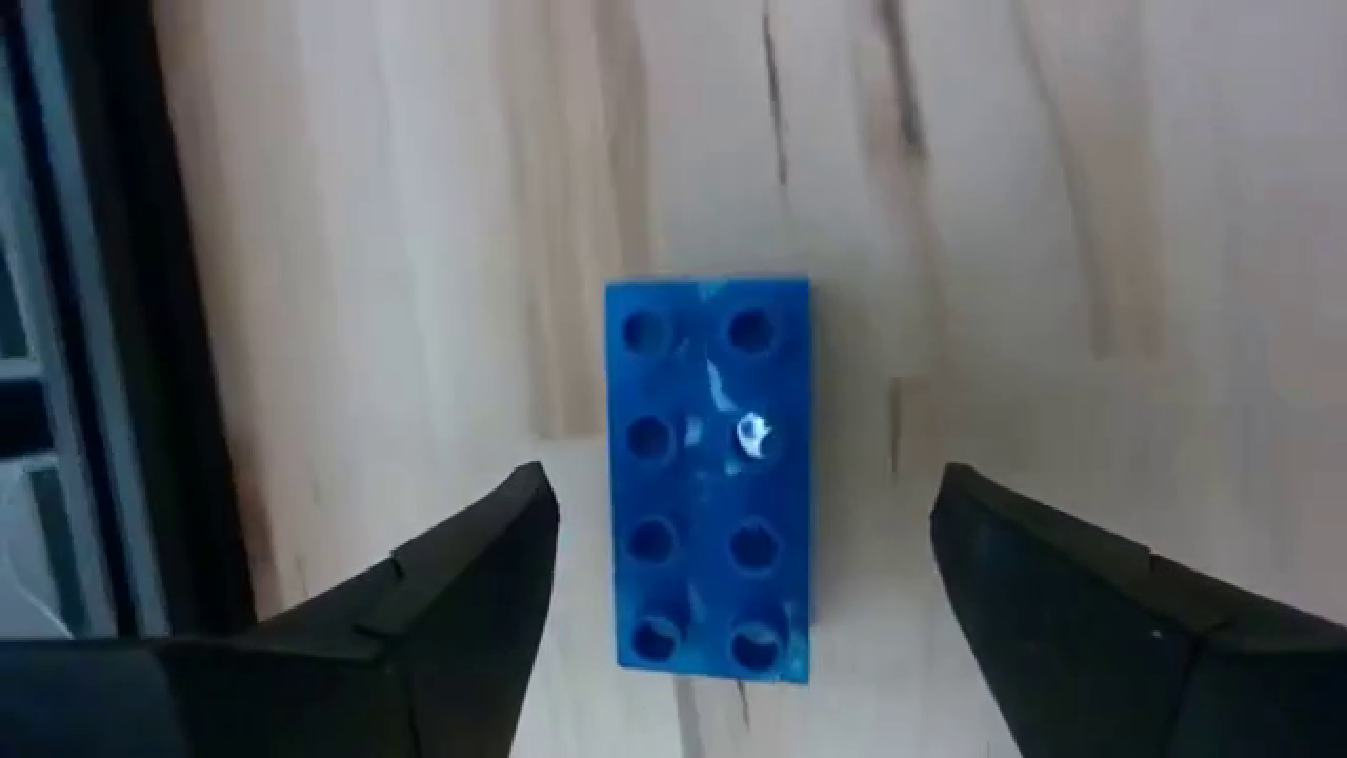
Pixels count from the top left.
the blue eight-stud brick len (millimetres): 65
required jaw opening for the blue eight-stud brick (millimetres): 32
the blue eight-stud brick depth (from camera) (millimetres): 109
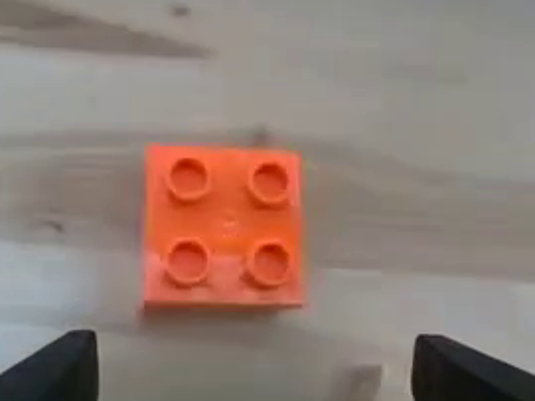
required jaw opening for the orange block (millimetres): 31
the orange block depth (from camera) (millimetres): 127
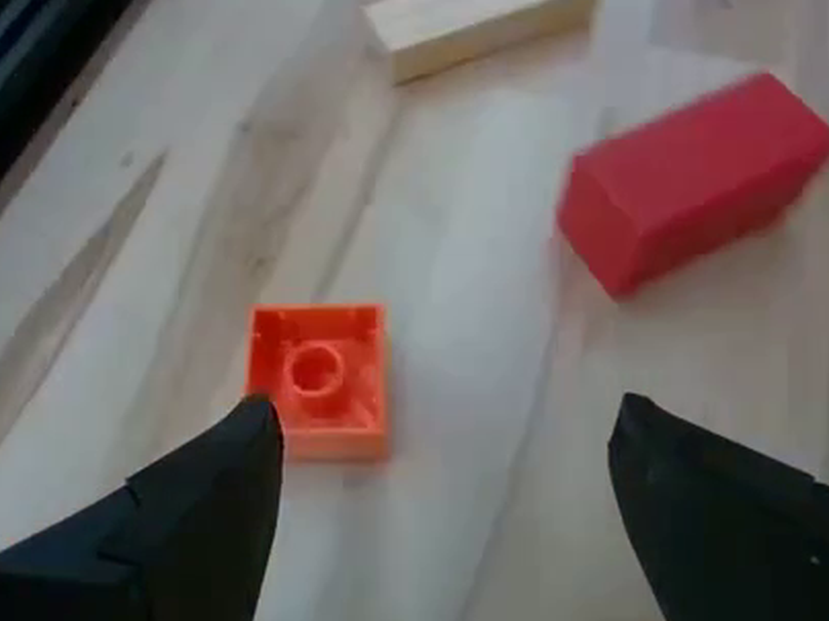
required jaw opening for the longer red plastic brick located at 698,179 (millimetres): 39
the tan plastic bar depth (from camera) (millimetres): 213
